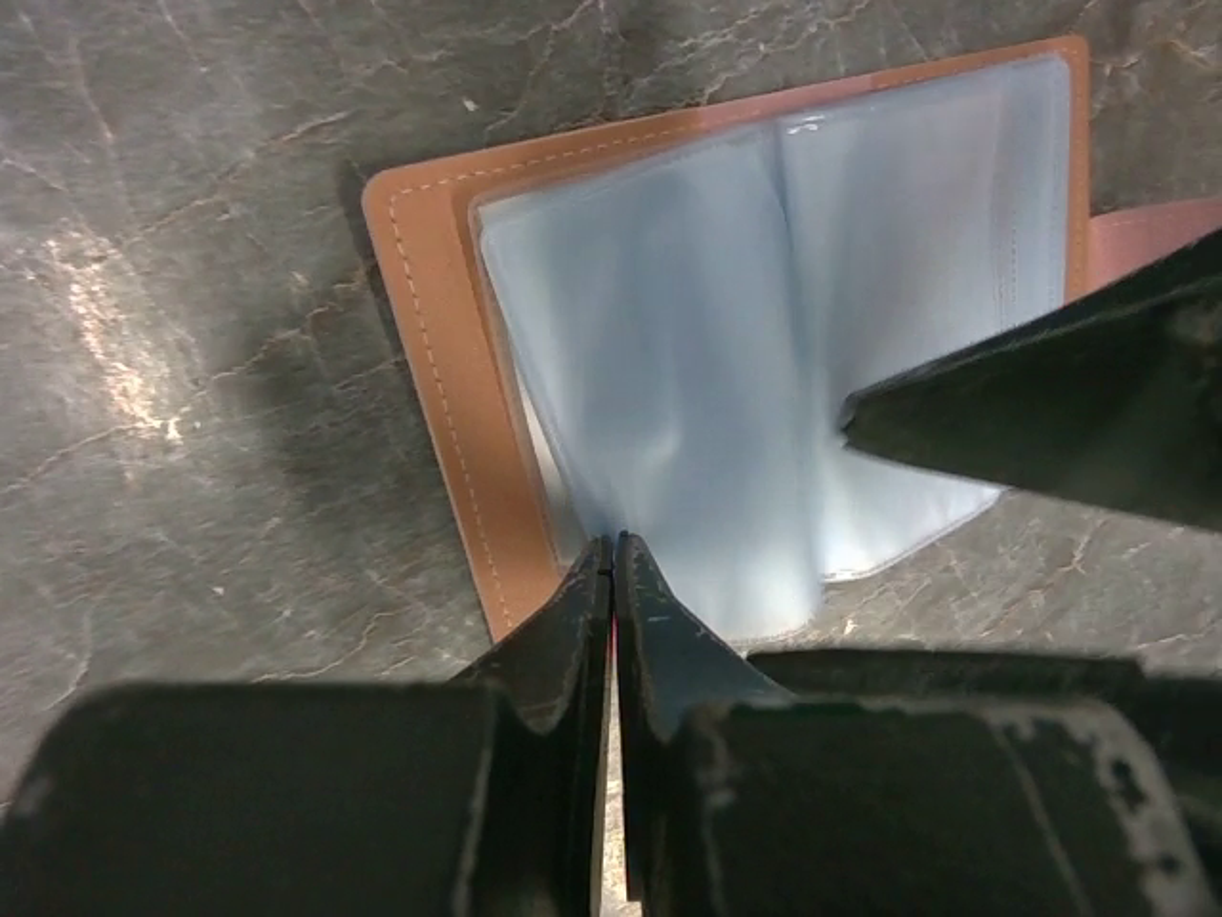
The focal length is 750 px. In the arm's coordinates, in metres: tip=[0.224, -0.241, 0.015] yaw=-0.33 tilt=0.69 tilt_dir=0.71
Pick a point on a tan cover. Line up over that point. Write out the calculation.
Tan cover: at (428, 325)
Where the gripper would land: (606, 553)
Error right in the image ≈ -0.032 m
Error up in the image ≈ 0.046 m
Image right, in the arm's axes = (cos(yaw), sin(yaw)) = (cos(-0.33), sin(-0.33)) = (0.946, -0.324)
Image up, in the arm's axes = (-sin(yaw), cos(yaw)) = (0.324, 0.946)
Move = error right · image right + error up · image up = -0.032 · (0.946, -0.324) + 0.046 · (0.324, 0.946) = (-0.015, 0.054) m
Target = tip + move = (0.224, -0.241) + (-0.015, 0.054) = (0.209, -0.187) m
Length of the move = √((-0.015)² + 0.054²) = 0.056 m
Lined up before the move (within 0.02 m)? 0.056 ≥ 0.02, so no
